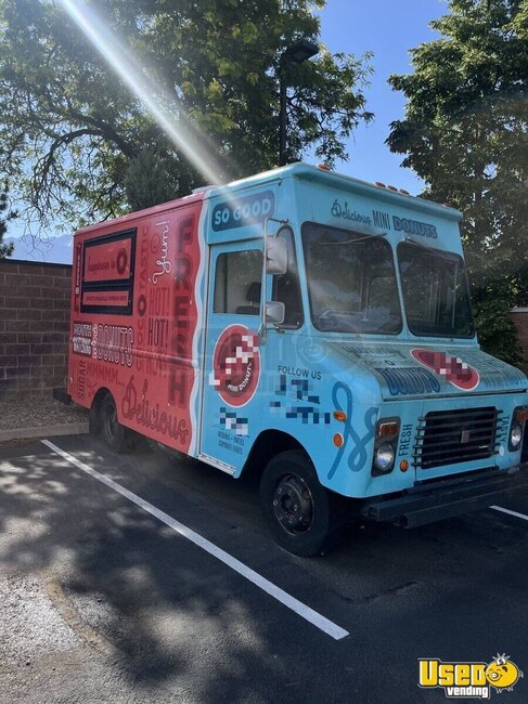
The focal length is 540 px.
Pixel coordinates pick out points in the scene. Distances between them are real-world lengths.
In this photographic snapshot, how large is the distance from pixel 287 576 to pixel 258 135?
9910 millimetres

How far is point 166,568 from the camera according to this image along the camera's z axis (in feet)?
13.2

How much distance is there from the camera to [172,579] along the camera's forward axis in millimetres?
3844

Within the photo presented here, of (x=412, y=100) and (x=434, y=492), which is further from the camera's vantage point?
(x=412, y=100)

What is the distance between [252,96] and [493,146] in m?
5.31

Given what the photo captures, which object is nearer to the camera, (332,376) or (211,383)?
(332,376)

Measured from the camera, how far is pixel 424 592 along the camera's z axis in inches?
151

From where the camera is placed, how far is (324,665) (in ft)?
9.76

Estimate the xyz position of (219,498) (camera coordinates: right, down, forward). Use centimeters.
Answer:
(-45, 150, 552)

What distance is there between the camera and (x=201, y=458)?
16.8ft

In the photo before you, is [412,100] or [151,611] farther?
[412,100]

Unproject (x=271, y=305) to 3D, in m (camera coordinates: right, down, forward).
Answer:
(0.06, -0.35, 4.09)

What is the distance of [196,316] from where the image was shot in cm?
517

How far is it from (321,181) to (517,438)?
2.75 meters

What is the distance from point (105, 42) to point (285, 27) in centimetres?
345

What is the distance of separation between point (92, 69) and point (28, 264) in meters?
4.47

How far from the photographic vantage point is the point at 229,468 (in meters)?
4.77

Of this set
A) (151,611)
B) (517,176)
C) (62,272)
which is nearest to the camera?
(151,611)

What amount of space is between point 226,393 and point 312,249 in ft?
4.90

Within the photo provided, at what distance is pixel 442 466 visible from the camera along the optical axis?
413 centimetres

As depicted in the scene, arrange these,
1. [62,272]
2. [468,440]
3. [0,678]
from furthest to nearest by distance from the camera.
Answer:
1. [62,272]
2. [468,440]
3. [0,678]

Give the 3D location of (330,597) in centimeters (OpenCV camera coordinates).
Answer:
(45, 167, 369)

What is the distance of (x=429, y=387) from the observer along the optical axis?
155 inches
